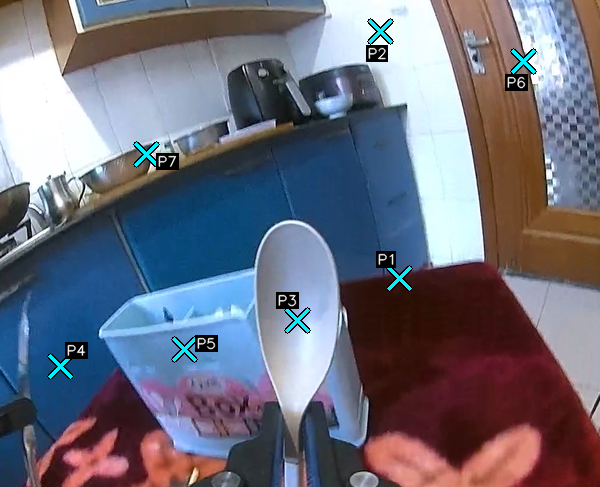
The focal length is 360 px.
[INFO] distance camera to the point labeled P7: 0.89 metres.
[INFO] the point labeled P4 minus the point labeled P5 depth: 0.37 metres.
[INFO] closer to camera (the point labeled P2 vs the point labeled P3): The point labeled P3.
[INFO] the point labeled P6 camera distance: 1.03 metres.
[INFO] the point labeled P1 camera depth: 0.49 metres.
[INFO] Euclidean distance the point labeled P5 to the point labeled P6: 1.44 metres.
